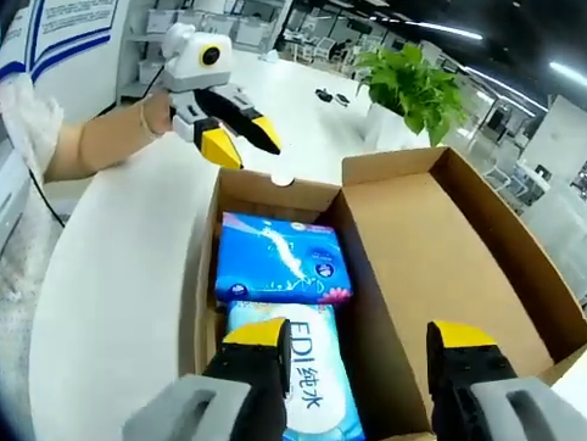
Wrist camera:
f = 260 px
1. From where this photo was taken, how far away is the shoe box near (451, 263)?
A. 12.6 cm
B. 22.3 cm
B
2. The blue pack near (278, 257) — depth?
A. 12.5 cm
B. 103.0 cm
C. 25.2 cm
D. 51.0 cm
C
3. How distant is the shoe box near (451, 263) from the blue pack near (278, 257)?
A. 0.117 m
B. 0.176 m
B
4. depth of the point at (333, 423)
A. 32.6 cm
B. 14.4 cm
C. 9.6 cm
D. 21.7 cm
B
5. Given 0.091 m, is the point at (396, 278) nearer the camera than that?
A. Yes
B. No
B
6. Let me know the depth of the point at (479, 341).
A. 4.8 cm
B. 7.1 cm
B
